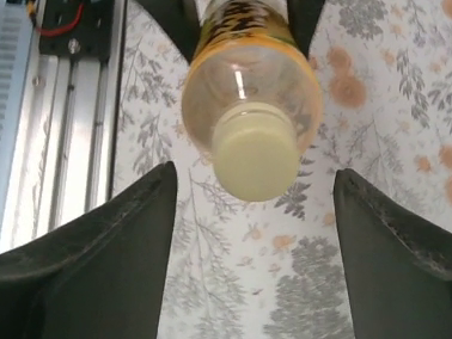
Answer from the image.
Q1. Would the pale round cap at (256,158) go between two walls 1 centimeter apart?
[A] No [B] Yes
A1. A

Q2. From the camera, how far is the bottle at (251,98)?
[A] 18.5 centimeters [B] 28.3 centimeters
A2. A

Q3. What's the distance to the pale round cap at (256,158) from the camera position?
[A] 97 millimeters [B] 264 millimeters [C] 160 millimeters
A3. C

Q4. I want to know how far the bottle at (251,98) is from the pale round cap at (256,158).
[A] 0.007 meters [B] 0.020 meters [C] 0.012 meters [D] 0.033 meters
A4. D

